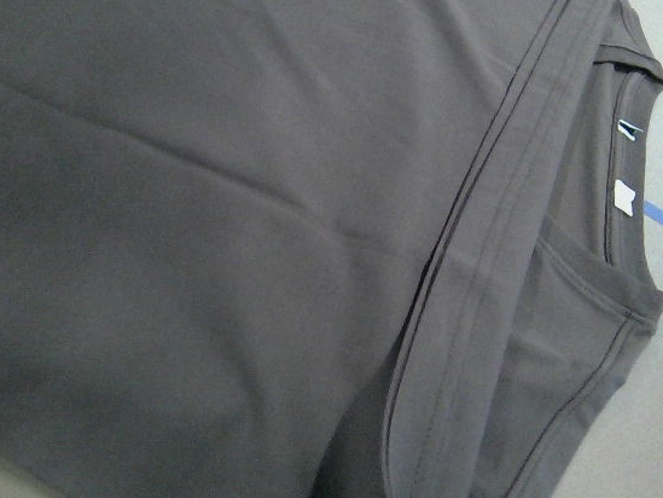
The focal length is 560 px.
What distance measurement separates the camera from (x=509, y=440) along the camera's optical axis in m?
0.214

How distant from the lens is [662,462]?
0.230m

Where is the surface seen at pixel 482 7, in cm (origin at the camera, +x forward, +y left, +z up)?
(33.6, -9.2, 14.6)

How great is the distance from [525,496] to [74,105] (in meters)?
0.226

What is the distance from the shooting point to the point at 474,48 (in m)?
0.315

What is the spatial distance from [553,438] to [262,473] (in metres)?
0.117

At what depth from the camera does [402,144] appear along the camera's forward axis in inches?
10.40

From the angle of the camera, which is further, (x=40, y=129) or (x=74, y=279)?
(x=40, y=129)

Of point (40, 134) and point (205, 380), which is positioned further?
point (40, 134)

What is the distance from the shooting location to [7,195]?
0.197 m

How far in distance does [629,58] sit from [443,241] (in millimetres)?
225

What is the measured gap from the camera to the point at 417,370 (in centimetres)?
20.7

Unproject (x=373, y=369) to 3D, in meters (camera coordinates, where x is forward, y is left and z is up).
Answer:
(0.208, -0.016, -0.045)

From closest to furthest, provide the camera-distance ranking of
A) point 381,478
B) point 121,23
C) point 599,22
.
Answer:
1. point 381,478
2. point 121,23
3. point 599,22

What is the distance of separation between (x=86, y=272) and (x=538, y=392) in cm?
17.9

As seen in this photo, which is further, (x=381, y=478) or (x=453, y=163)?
(x=453, y=163)

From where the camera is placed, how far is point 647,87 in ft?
1.164

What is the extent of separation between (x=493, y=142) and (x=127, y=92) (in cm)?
17.6

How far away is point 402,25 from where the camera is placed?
304mm

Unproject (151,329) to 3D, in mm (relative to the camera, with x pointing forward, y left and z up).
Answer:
(189, 60, -27)

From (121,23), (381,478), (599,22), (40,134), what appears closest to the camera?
(381,478)

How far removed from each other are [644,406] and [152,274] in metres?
0.212

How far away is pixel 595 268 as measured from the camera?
26.5 cm
